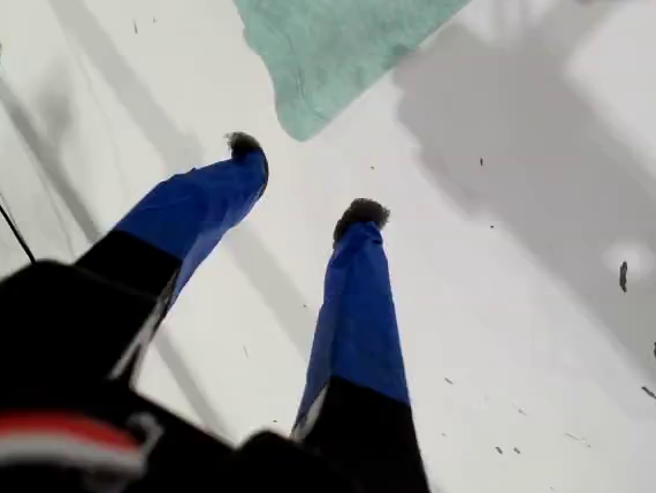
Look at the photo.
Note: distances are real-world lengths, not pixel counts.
Measured point to point, the point at (277, 218) and the point at (493, 437) are 14.1 centimeters apart.
From the camera, the point at (493, 437) is more distant than the point at (601, 353) by 4.2 centimeters.
Comparing the point at (451, 37) with the point at (277, 218), the object at greater depth is the point at (277, 218).
The additional distance from the camera to the point at (465, 373), beyond the point at (511, 245), is 3.4 centimeters.
Relative to the camera, the point at (646, 484) sits at a depth of 20.8 centimeters.
The distance separating the point at (451, 37) and the point at (465, 373) is roughly 13.4 centimeters.
Measured point to point, the point at (646, 484) and the point at (511, 245) are 10.3 centimeters apart.
